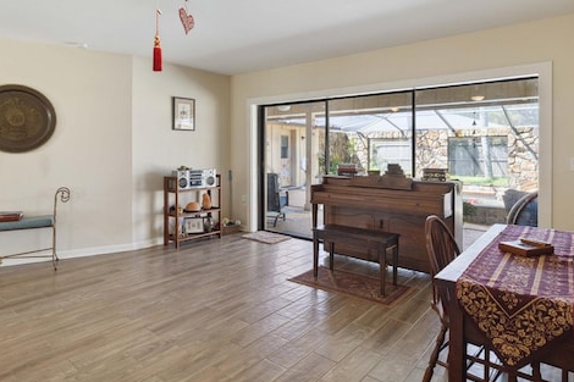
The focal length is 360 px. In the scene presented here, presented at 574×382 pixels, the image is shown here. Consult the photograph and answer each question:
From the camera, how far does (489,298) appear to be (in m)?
1.36

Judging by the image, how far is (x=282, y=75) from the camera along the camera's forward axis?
537 cm

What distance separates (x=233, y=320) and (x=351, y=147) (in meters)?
3.01

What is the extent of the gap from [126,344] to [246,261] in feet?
6.57

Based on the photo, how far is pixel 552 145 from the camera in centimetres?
349

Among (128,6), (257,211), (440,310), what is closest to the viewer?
(440,310)

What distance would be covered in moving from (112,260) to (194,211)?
1.27 metres

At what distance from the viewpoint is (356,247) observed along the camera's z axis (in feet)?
14.3

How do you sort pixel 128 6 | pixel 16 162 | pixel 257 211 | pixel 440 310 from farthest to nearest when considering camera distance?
1. pixel 257 211
2. pixel 16 162
3. pixel 128 6
4. pixel 440 310

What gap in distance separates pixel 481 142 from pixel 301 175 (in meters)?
2.52

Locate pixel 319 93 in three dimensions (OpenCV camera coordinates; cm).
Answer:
(45, -138, 499)

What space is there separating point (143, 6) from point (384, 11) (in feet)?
7.06

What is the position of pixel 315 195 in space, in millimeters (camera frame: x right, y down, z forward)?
(340, 51, 4399)

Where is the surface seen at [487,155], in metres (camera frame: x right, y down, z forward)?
(2.17, -0.39, 4.00)

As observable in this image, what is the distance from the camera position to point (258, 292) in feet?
11.2

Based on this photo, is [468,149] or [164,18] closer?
[164,18]

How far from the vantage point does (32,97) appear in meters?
4.03

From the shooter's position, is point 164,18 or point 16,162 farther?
point 16,162

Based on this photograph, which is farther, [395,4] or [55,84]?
[55,84]

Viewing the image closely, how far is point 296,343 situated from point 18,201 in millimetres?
3671

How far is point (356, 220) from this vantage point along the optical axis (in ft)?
14.4

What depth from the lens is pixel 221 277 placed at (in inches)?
149

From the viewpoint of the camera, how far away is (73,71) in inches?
169
